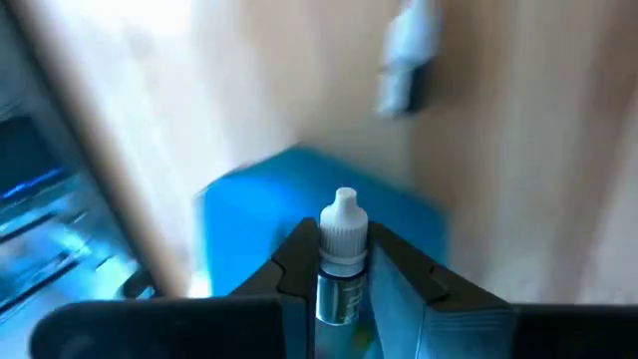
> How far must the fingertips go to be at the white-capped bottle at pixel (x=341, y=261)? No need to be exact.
2 centimetres
